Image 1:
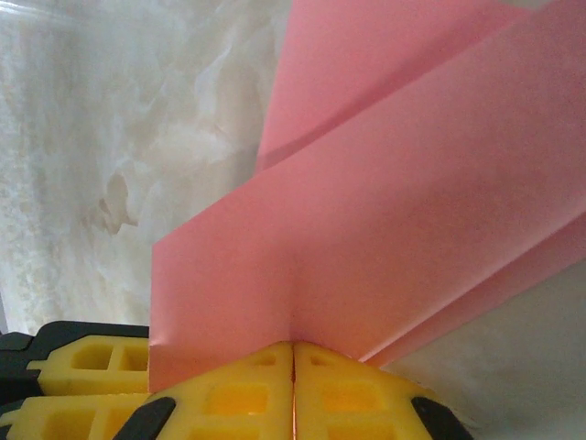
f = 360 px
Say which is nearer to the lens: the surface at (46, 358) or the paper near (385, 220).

The paper near (385, 220)

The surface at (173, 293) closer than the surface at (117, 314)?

Yep

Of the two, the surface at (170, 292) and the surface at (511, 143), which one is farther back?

The surface at (170, 292)

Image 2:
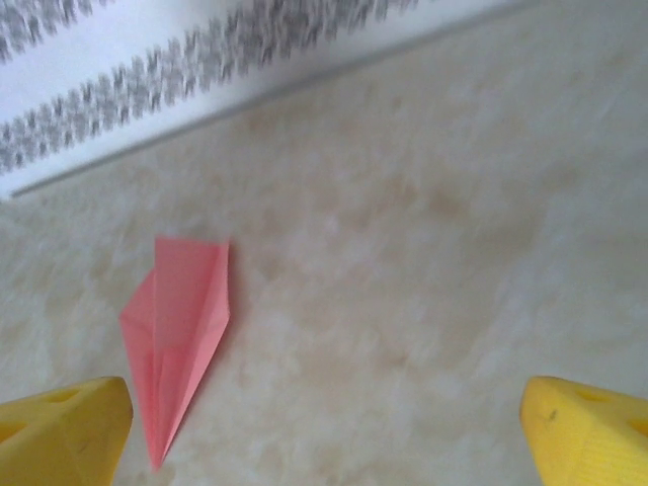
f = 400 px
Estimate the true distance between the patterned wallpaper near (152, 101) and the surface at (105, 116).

Approximately 84mm

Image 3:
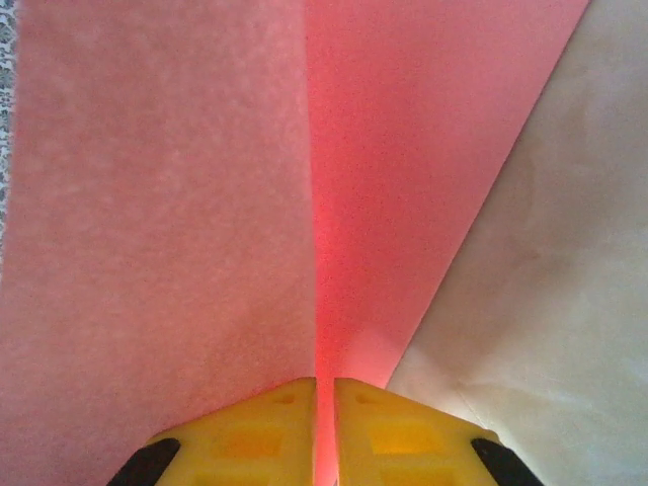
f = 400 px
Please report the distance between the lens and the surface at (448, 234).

Approximately 93mm

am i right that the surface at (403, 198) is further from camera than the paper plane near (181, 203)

Yep

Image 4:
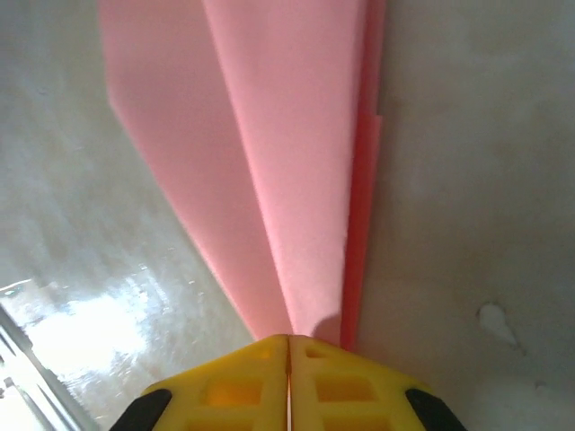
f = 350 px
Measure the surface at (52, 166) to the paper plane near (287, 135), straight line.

Approximately 133mm

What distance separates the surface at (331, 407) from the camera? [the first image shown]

Approximately 71mm

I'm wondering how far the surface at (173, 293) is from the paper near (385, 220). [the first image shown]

Approximately 59mm

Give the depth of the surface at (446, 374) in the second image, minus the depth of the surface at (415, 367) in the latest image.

179mm

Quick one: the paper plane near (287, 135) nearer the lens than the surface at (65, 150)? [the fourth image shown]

Yep

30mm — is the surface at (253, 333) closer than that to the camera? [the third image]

Nope

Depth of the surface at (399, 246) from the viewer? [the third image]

Approximately 93mm

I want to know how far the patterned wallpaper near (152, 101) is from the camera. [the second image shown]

Approximately 538mm

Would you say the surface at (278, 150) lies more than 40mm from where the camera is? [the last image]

Yep

